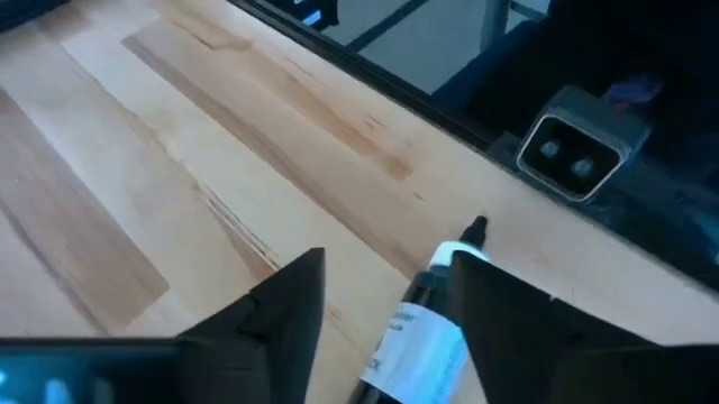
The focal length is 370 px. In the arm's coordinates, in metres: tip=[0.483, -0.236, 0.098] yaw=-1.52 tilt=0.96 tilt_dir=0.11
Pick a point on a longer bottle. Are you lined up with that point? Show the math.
Longer bottle: at (425, 330)
Spot straight below the gripper: (398, 321)
Error right in the image ≈ 0.010 m
Error up in the image ≈ -0.005 m
Image right, in the arm's axes = (cos(yaw), sin(yaw)) = (cos(-1.52), sin(-1.52)) = (0.051, -0.999)
Image up, in the arm's axes = (-sin(yaw), cos(yaw)) = (0.999, 0.051)
Move = error right × image right + error up × image up = 0.010 × (0.051, -0.999) + (-0.005) × (0.999, 0.051) = (-0.004, -0.010) m
New position = tip + move = (0.483, -0.236) + (-0.004, -0.010) = (0.479, -0.246) m
Length of the move = √((-0.004)² + (-0.010)²) = 0.011 m
Lined up (within 0.02 m)? 0.011 < 0.02, so yes
